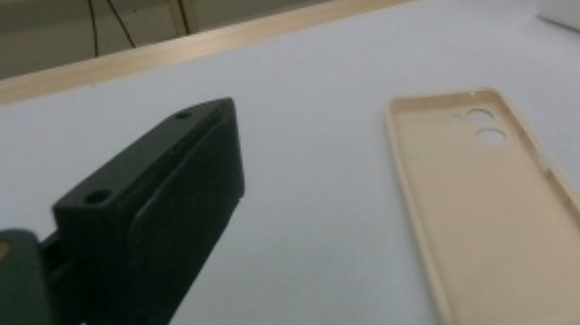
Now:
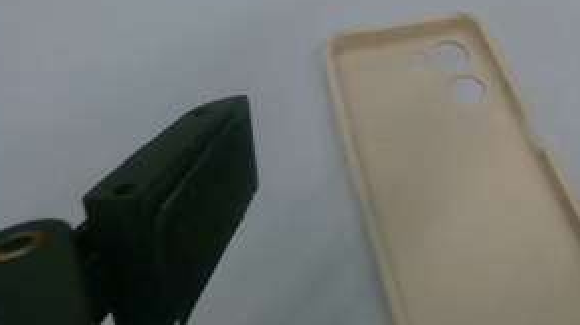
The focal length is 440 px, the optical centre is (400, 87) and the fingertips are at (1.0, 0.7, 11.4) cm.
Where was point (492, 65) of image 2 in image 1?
[511, 121]
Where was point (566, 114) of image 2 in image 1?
[573, 152]
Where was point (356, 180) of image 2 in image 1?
[406, 194]
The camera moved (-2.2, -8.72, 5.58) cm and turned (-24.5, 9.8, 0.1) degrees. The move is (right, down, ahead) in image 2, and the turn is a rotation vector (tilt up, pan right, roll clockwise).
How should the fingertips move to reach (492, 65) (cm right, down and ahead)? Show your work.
Match in image 1: (511, 121)
Lens distortion: small
Corrected for the turn = (511, 121) rotated by (24.5, -9.8, -0.1) degrees = (437, -73)
Disparity in y = -73 - 65 = -138 px
Pixels from centre = -73 - 87 = -160 px
Depth = (focal length * move down - pixels from centre * move ahead) / disparity = (440 * (-8.72) - (-160) * 5.58) / (-138) = (-3836.8 - (-892.8)) / (-138) = -2944 / (-138) = 21.3 cm
Right of the camera = (x - centre x) * depth / focal length = (492 - 400) * 21.3 / 440 = 4.5 cm
Down from the camera = (y - centre y) * depth / focal length = (65 - 87) * 21.3 / 440 = -1.1 cm
Offset = (right, down, depth) - fingertips = (4.5, -1.1, 21.3) - (1.0, 0.7, 11.4) = (3.5, -1.8, 9.9) cm
If I closed now, would that point be between the fingertips? no
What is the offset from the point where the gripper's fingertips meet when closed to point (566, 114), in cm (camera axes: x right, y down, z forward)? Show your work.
Match in image 1: (573, 152)
Lens distortion: small
Corrected for the turn = (573, 152) rotated by (24.5, -9.8, -0.1) degrees = (493, -39)
Disparity in y = -39 - 114 = -153 px
Pixels from centre = -39 - 87 = -126 px
Depth = (focal length * move down - pixels from centre * move ahead) / disparity = (440 * (-8.72) - (-126) * 5.58) / (-153) = (-3836.8 - (-703.08)) / (-153) = -3133.72 / (-153) = 20.5 cm
Right of the camera = (x - centre x) * depth / focal length = (566 - 400) * 20.5 / 440 = 7.7 cm
Down from the camera = (y - centre y) * depth / focal length = (114 - 87) * 20.5 / 440 = 1.3 cm
Offset = (right, down, depth) - fingertips = (7.7, 1.3, 20.5) - (1.0, 0.7, 11.4) = (6.7, 0.6, 9.1) cm
If I closed now, would that point be between the fingertips? no
